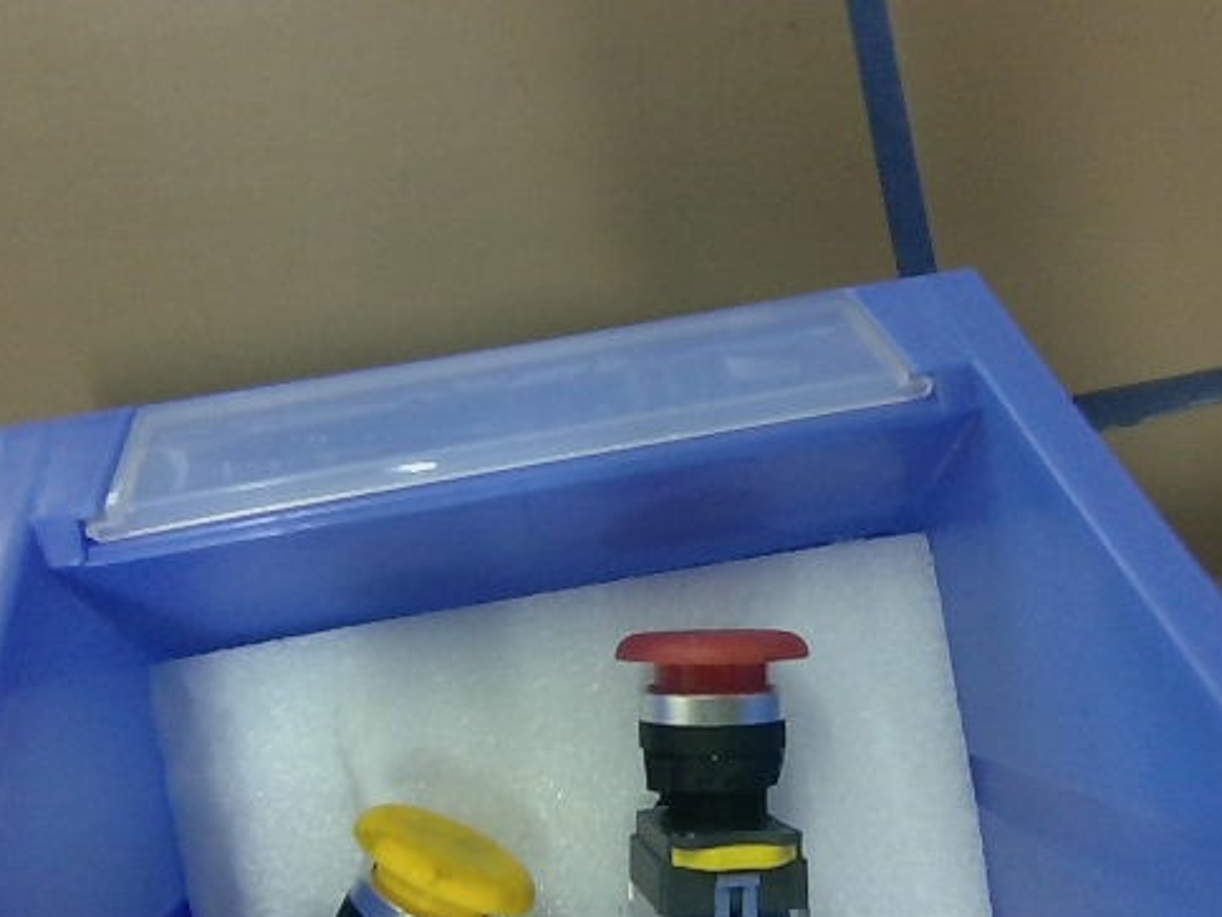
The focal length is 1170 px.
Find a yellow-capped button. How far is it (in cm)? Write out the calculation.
Position in the image: (445, 872)
Edge pixels: (354, 827), (523, 912)
Size in pixels = √((523 - 354)² + (912 - 827)²) = 189 px
True size ≈ 3.6 cm
Depth = focal length · true size / size in pixels = 1170 · 3.6 / 189 = 22.3 cm
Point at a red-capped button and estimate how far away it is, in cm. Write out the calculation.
Position in the image: (698, 663)
Edge pixels: (711, 630), (711, 693)
Size in pixels = 693 - 630 = 63 px
True size ≈ 1.2 cm
Depth = focal length · true size / size in pixels = 1170 · 1.2 / 63 = 22.3 cm
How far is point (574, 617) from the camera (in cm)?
24.8
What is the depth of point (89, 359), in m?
0.267
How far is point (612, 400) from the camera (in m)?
0.218
